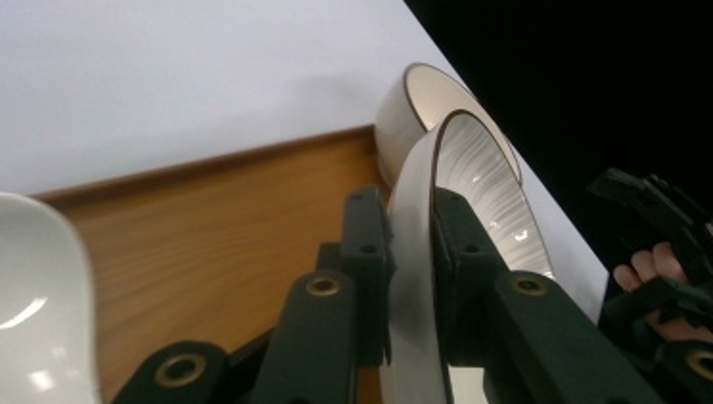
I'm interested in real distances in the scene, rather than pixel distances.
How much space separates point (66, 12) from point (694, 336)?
1.345ft

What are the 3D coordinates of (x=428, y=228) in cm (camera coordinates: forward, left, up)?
(9.0, -1.6, -0.6)

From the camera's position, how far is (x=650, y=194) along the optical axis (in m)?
0.311

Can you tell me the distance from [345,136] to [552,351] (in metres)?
0.245

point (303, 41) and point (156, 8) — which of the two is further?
point (303, 41)

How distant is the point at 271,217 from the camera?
0.716 feet

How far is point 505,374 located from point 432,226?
3.3 centimetres

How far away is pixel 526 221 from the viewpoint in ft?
0.710

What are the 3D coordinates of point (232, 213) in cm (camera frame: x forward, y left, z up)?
(20.3, 6.0, -0.6)

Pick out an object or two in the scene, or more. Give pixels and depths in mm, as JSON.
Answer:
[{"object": "white spoon", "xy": [16, 301], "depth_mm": 125}]

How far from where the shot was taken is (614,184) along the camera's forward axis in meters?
0.319

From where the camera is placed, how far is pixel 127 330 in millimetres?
150

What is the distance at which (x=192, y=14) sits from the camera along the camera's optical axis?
0.856 ft

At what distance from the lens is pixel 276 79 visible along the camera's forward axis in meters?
0.286

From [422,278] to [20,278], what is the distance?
12.3 centimetres

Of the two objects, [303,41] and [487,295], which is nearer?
[487,295]

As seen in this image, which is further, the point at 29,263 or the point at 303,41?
the point at 303,41

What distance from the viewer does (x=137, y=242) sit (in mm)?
167
